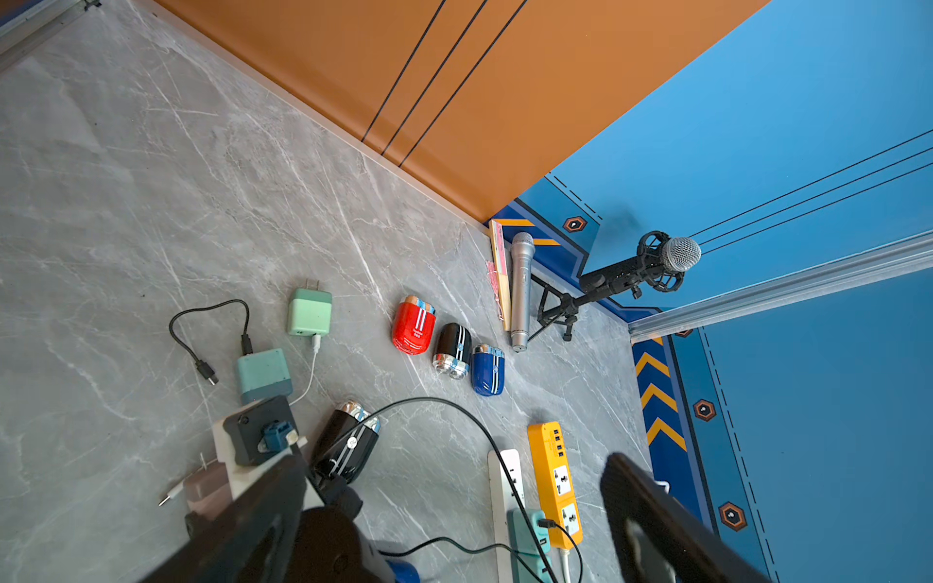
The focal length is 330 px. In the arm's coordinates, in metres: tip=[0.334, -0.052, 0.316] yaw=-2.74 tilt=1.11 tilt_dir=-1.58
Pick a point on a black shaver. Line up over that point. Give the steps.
Black shaver: at (349, 445)
Where the gripper would land: (255, 475)
Offset right in the image: about 0.074 m
Offset up in the image: about 0.025 m
Image right, in the arm's axes = (cos(yaw), sin(yaw)) = (cos(-2.74), sin(-2.74)) = (-0.920, -0.391)
Image up, in the arm's axes = (-sin(yaw), cos(yaw)) = (0.391, -0.920)
Move = offset right * image right + offset up * image up = 0.074 * (-0.920, -0.391) + 0.025 * (0.391, -0.920) = (-0.058, -0.052) m
Goal = tip + move = (0.334, -0.052) + (-0.058, -0.052) = (0.276, -0.104) m
Distance to move = sqrt((-0.058)^2 + (-0.052)^2) = 0.078 m
Already lined up (within 0.02 m)? 0.078 >= 0.02, so no
